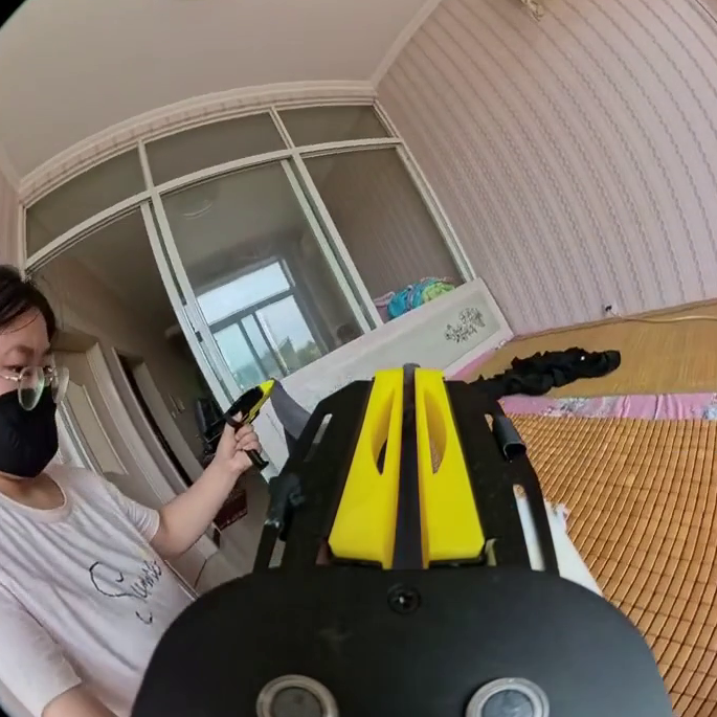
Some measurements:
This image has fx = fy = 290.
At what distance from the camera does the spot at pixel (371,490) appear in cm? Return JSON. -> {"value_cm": 7}
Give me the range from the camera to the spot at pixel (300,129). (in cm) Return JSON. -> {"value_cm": 171}
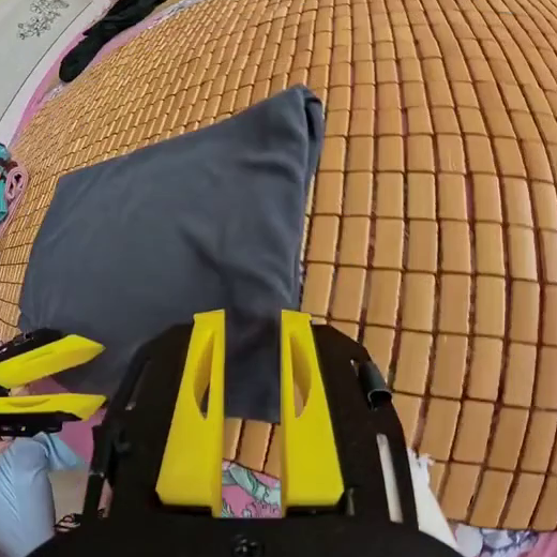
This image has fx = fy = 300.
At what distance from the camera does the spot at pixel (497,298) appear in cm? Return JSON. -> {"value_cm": 16}
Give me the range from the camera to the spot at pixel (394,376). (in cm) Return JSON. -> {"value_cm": 17}
